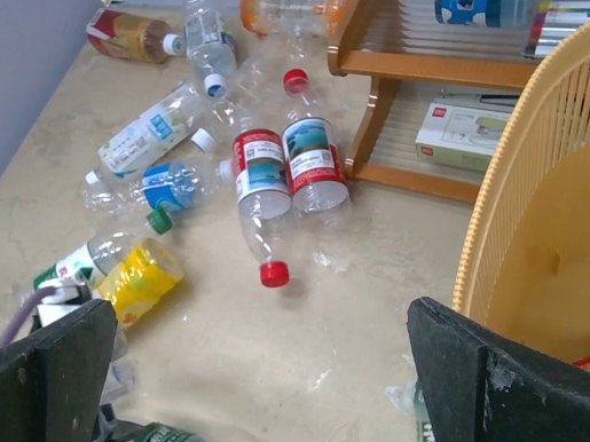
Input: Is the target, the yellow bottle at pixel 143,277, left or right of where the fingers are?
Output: Left
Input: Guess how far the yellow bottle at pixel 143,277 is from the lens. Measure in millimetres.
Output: 573 mm
